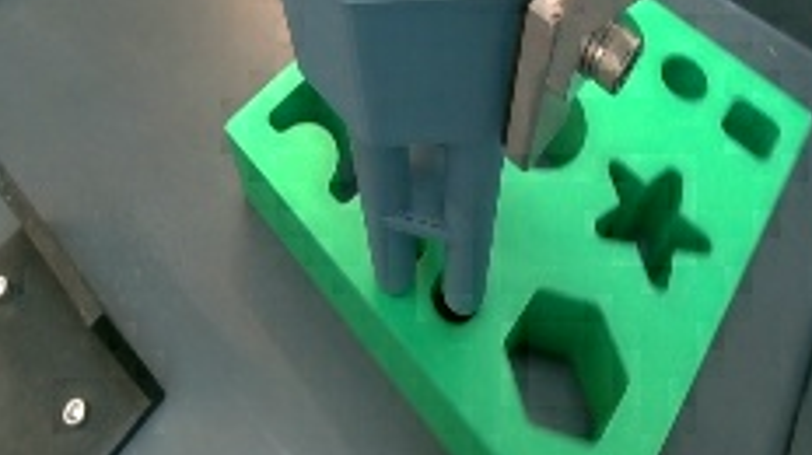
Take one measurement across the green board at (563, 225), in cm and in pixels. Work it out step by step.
Actual size: about 23.7 cm
Edges: (386, 367), (752, 75)
Size in the image = sqrt((752 - 386)^2 + (367 - 75)^2) = 468 px
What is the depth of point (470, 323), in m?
0.237
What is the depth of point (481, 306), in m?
0.241
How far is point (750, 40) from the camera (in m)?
0.390
